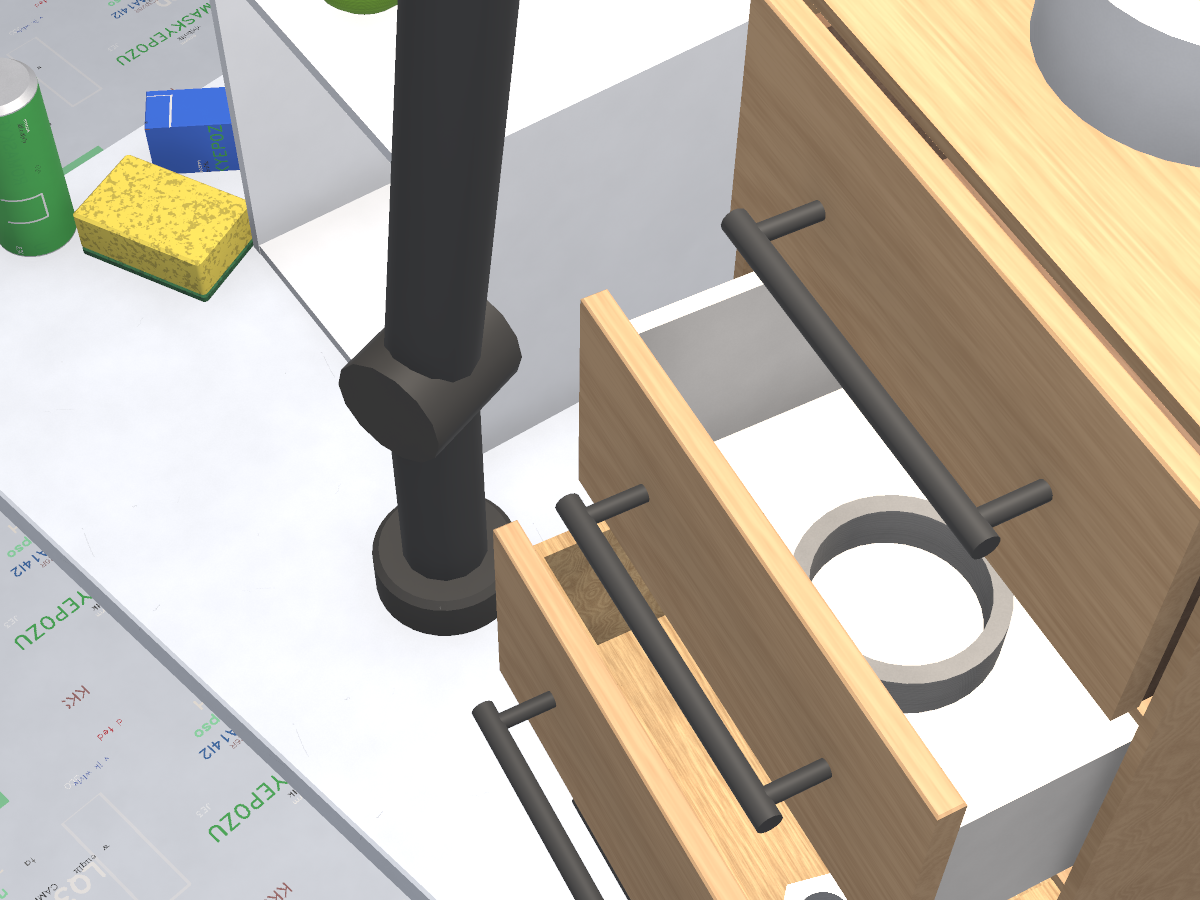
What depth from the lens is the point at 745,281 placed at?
0.83m

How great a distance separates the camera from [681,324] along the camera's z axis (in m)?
0.82

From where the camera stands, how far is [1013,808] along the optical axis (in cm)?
69.5

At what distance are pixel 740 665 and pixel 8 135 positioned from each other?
67.9 cm

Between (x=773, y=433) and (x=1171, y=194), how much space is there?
0.978 feet

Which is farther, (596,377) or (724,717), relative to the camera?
(724,717)

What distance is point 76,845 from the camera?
1.80 meters

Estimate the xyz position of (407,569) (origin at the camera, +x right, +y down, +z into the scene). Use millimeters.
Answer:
(-110, 68, 1144)

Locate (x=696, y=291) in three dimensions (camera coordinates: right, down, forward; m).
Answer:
(0.060, -0.099, 1.256)

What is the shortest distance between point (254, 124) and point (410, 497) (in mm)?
303

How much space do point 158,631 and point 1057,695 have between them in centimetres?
55.3

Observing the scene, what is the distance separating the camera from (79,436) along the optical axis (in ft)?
4.07

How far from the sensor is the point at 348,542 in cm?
119.7

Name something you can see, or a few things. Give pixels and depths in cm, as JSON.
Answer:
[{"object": "sponge", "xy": [165, 227], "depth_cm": 129.5}]

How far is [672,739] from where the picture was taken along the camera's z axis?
960 mm

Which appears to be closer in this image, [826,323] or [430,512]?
[826,323]

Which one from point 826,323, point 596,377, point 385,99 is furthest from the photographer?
point 385,99

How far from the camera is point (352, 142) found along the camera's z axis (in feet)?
4.30
